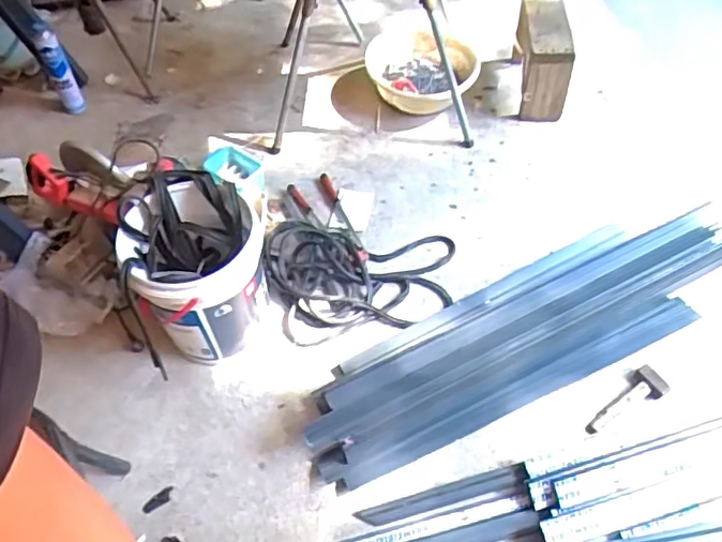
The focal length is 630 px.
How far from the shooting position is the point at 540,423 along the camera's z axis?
4.883ft

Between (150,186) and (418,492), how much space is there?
3.132 ft

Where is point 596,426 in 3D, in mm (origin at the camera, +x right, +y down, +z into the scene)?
(552, 366, 1474)

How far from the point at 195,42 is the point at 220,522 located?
200.1cm

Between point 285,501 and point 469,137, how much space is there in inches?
50.98

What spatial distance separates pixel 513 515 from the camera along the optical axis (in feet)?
4.430

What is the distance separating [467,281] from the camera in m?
1.729

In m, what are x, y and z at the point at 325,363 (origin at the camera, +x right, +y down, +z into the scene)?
(-0.092, 0.237, 1.607)

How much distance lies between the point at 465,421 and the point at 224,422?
574 mm

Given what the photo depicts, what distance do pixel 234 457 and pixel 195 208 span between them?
609mm

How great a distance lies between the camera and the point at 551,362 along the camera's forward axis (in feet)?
5.026

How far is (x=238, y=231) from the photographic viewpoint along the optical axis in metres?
1.506

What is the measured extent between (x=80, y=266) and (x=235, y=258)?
640 millimetres

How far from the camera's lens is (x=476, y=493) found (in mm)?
1388

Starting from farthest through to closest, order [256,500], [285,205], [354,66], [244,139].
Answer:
[354,66]
[244,139]
[285,205]
[256,500]

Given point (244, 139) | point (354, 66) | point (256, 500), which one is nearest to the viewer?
point (256, 500)

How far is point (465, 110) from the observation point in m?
2.210

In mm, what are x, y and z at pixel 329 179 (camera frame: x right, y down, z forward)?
(-100, -289, 1978)

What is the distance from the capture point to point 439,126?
2122 millimetres

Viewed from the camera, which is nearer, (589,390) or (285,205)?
(589,390)

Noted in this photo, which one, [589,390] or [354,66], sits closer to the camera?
[589,390]

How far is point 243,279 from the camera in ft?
4.589

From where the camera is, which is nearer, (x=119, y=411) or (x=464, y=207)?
(x=119, y=411)
